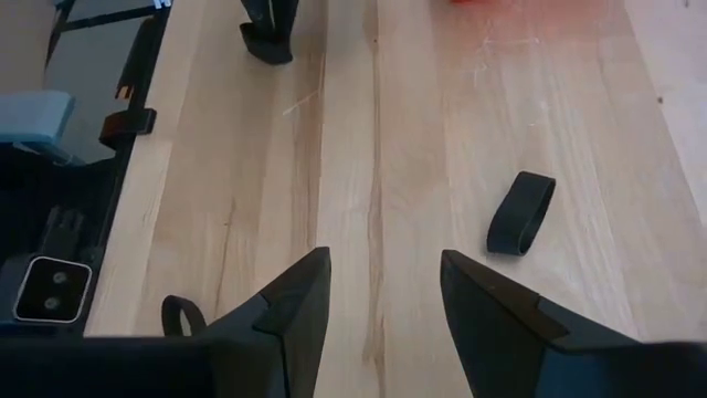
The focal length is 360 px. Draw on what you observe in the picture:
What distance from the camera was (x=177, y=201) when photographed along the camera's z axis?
294 mm

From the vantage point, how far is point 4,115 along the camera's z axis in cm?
63.4

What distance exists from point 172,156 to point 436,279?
0.806ft

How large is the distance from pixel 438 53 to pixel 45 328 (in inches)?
14.18

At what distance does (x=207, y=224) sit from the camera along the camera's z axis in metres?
0.28

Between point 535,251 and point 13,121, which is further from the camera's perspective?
point 13,121

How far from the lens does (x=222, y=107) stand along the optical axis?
32.0 cm

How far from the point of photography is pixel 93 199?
314 mm

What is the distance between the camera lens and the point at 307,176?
275mm

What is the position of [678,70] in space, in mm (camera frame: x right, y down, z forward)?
(220, -89, 241)

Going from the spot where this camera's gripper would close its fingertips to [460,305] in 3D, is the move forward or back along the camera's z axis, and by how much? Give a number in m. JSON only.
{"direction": "back", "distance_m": 0.019}

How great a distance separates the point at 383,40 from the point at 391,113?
76 mm

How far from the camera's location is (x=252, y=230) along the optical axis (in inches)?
10.59

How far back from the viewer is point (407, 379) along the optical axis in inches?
8.29

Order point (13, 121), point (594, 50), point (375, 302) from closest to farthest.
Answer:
point (375, 302) → point (594, 50) → point (13, 121)

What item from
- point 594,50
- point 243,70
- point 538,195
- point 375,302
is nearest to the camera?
point 538,195

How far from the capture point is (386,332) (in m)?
0.22

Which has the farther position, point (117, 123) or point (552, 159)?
point (117, 123)

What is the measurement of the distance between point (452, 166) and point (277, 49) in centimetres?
19.2

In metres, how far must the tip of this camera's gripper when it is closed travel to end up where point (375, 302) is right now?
0.13

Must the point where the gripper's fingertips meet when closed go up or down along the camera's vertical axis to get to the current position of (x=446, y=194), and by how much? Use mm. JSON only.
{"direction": "up", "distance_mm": 23}

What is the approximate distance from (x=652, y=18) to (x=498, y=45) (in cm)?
10.7

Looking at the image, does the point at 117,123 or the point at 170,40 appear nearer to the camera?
the point at 117,123

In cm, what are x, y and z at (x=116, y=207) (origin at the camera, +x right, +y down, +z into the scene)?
(-20.7, 0.5, 30.6)

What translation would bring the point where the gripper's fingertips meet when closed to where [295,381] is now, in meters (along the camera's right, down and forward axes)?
(-0.022, 0.016, -0.042)

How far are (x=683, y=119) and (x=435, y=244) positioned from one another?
179mm

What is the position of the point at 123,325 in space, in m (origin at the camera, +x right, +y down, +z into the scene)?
(-0.174, 0.093, 0.264)
